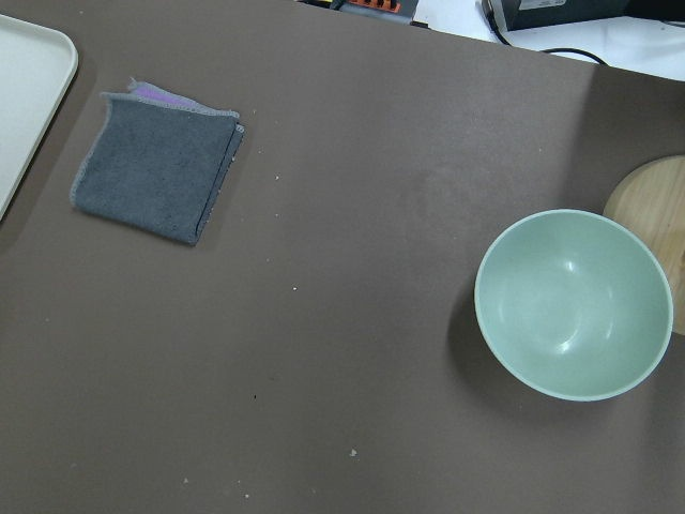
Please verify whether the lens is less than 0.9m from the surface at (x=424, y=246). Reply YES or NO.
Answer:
YES
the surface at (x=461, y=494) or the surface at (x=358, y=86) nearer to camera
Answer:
the surface at (x=461, y=494)
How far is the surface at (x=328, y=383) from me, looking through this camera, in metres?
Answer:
0.399m
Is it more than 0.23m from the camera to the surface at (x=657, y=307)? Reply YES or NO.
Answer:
YES
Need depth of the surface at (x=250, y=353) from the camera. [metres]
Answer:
0.409m
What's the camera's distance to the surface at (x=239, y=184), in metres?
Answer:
0.445m
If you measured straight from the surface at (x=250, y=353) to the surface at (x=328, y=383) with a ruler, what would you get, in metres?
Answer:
0.068m
